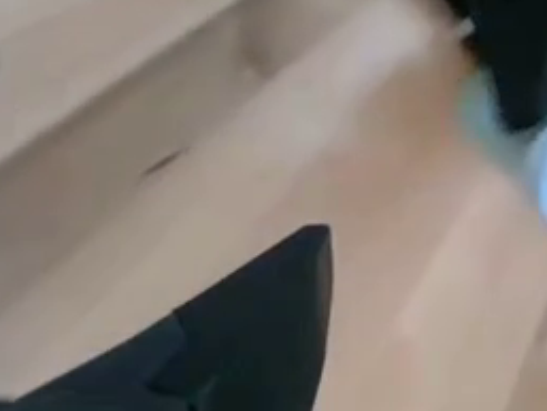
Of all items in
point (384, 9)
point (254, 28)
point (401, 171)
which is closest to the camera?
point (254, 28)

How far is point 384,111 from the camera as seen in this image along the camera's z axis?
0.433 metres

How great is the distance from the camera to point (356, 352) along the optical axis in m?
0.360

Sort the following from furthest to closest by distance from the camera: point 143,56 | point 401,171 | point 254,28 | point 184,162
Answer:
point 401,171 > point 254,28 > point 184,162 > point 143,56

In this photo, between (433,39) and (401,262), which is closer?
(401,262)

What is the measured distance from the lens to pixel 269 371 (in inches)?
3.22

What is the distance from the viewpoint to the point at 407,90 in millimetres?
453

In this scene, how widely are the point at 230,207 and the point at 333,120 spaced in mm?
95

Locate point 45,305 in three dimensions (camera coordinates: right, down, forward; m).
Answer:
(-0.083, 0.037, 0.288)

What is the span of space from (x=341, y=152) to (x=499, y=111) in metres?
0.250

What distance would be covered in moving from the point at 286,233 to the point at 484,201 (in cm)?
17.2

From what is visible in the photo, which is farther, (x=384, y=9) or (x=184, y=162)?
(x=384, y=9)

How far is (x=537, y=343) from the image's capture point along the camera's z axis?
442 mm

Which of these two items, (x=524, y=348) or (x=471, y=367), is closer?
(x=471, y=367)

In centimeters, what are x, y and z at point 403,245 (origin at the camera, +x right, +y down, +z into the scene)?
(7.7, 2.4, 40.4)

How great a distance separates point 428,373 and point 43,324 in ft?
0.662

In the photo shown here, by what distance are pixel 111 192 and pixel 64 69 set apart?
2.49 inches

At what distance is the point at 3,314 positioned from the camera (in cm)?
27.9

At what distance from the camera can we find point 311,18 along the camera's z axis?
42.4cm

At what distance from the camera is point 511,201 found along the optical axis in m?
0.480

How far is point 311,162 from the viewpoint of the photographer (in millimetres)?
385

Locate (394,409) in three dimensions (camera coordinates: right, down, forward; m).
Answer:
(0.064, 0.106, 0.360)

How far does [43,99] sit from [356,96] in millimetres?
209
